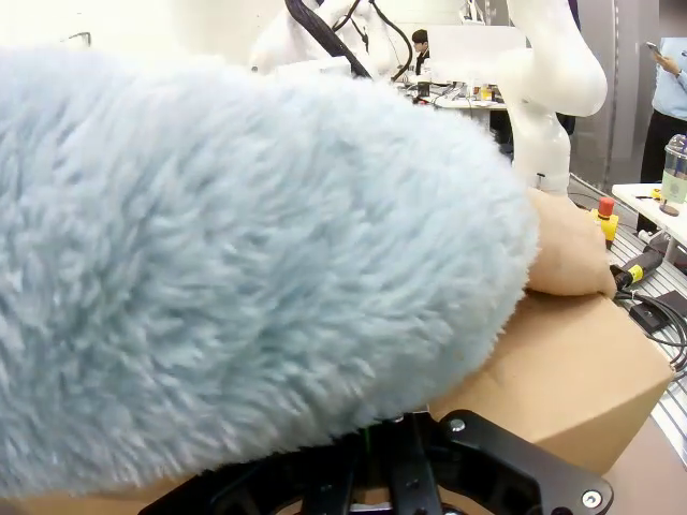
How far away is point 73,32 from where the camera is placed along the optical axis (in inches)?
134.67

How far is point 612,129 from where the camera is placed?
2.679 m

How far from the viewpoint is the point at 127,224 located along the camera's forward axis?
0.061m

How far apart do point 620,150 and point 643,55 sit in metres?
0.910

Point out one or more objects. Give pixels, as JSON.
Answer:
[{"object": "fluffy blue sleeve", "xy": [237, 267]}]

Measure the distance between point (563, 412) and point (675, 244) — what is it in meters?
0.849

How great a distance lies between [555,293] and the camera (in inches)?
7.80

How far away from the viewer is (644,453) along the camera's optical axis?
0.639 ft

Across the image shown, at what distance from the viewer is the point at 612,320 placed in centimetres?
18.2

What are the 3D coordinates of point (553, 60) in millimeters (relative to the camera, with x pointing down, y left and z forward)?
(-308, -324, 477)

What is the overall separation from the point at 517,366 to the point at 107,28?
5334 millimetres

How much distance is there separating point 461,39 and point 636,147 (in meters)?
1.855

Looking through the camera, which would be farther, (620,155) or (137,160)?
(620,155)

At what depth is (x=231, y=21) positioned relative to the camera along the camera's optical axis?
145.51 inches

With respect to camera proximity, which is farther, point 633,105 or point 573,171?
point 573,171

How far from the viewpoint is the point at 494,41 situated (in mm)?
1779

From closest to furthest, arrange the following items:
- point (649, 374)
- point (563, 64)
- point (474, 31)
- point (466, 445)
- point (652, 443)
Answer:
1. point (466, 445)
2. point (649, 374)
3. point (652, 443)
4. point (563, 64)
5. point (474, 31)

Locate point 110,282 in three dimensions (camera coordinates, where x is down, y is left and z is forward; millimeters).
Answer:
(4, 41, 61)
